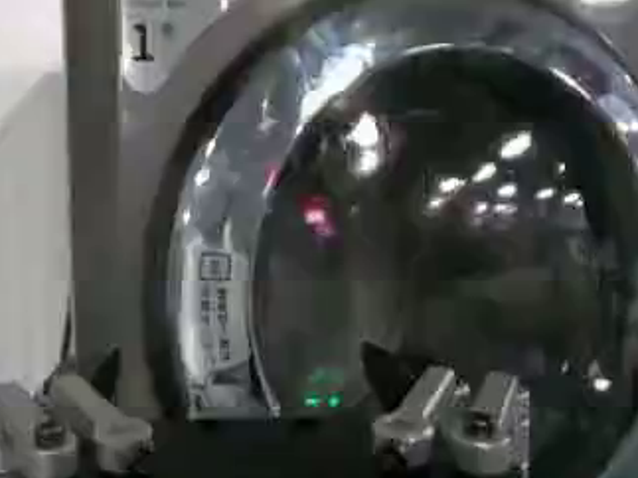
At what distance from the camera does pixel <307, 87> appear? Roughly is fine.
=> Approx. 57 centimetres.
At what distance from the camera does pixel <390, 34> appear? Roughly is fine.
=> Approx. 60 centimetres.
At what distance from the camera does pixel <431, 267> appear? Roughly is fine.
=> Approx. 67 centimetres.
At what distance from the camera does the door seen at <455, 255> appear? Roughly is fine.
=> Approx. 67 centimetres.
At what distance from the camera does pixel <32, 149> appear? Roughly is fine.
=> Approx. 121 centimetres.
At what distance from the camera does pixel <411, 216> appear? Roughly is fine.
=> Approx. 66 centimetres.
